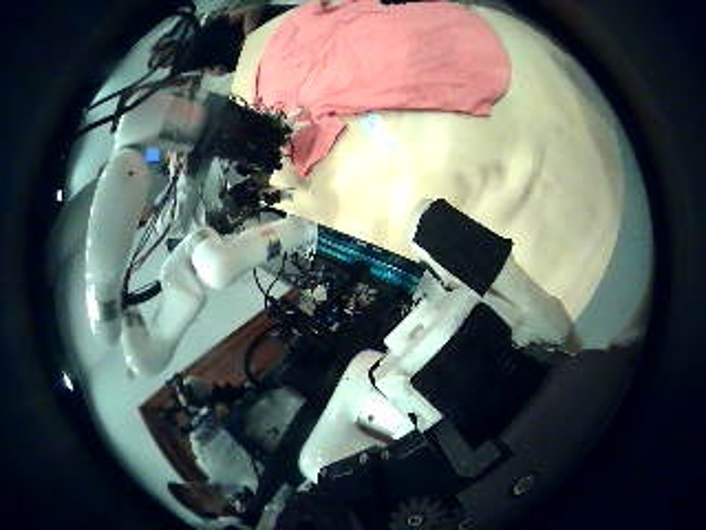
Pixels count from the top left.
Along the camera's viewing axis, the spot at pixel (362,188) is 32 centimeters out.
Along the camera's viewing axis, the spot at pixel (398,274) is 42 centimeters out.
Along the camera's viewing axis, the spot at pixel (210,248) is 28 centimeters out.
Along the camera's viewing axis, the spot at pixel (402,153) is 26 centimeters out.
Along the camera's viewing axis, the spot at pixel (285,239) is 42 centimeters out.
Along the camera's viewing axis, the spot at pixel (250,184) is 29 centimeters out.
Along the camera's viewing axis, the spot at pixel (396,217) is 32 centimeters out.
